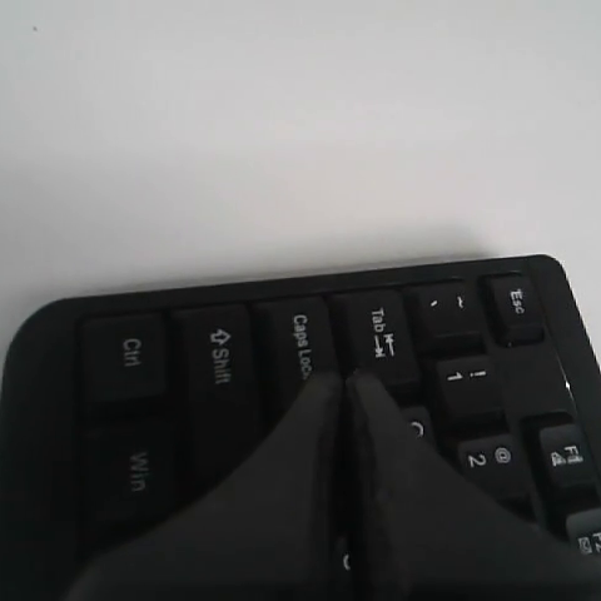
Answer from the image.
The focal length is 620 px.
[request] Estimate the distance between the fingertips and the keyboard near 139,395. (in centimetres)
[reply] 4.5 centimetres
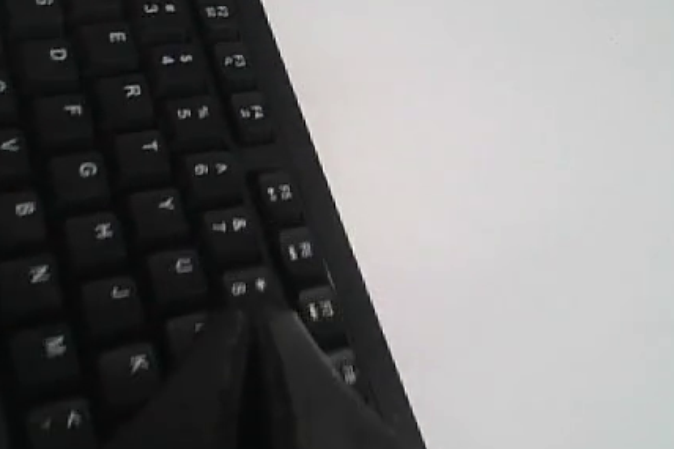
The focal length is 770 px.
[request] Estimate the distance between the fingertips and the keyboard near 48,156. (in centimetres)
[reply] 11.4 centimetres
